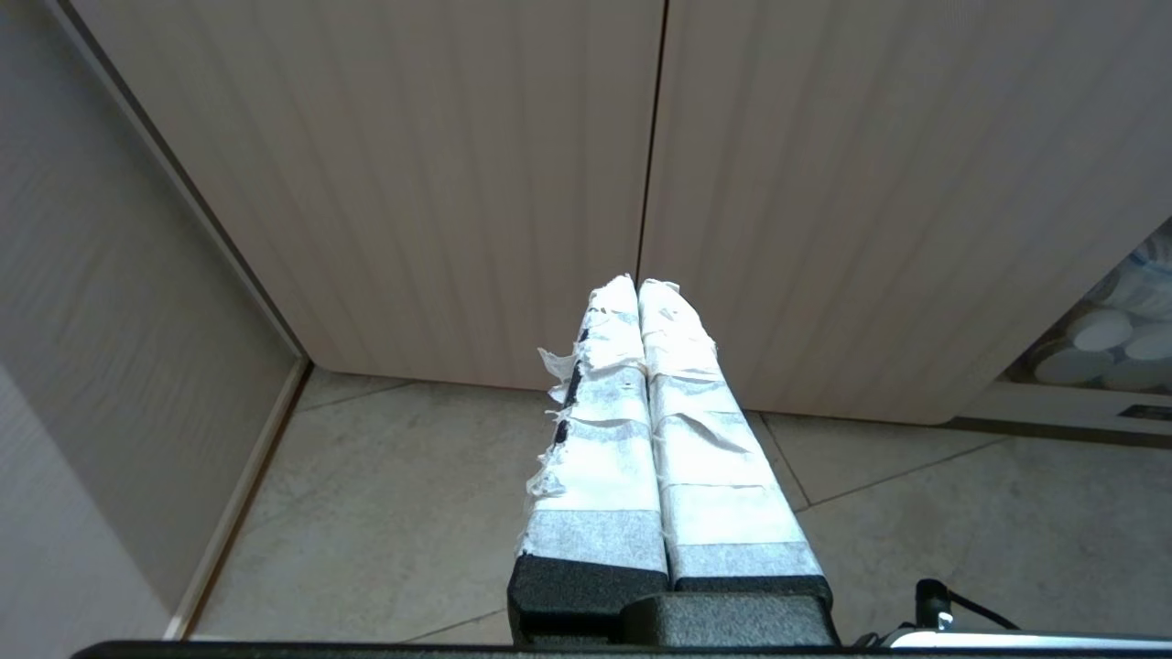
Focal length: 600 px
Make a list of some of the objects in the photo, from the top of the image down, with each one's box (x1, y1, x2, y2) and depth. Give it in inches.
- wooden cabinet: [75, 0, 1172, 423]; 19.4 in
- white plastic container: [1065, 309, 1133, 351]; 26.9 in
- white plastic container: [1029, 340, 1114, 385]; 28.9 in

